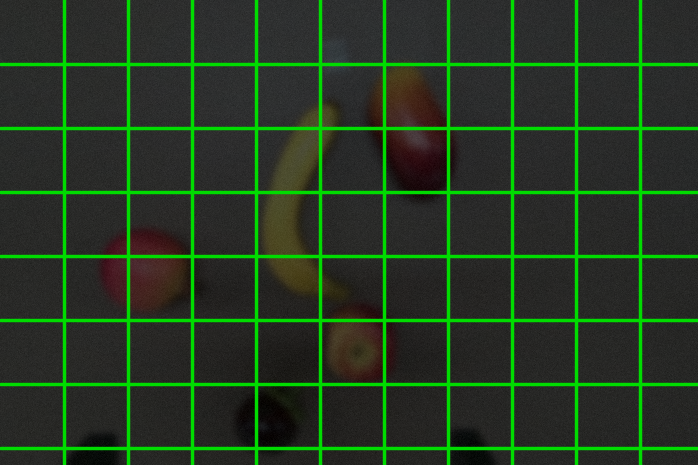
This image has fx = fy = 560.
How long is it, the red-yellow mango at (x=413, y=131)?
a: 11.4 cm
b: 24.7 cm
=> a
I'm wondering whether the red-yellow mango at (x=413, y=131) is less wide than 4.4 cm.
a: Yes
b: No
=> b
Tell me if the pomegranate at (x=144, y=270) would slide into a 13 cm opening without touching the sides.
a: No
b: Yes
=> b
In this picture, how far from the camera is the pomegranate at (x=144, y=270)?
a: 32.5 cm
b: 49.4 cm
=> b
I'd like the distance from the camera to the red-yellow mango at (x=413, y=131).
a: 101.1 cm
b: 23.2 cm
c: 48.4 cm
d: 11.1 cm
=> c
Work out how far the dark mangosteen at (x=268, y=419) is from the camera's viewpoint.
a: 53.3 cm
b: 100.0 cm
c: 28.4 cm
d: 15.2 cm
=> a
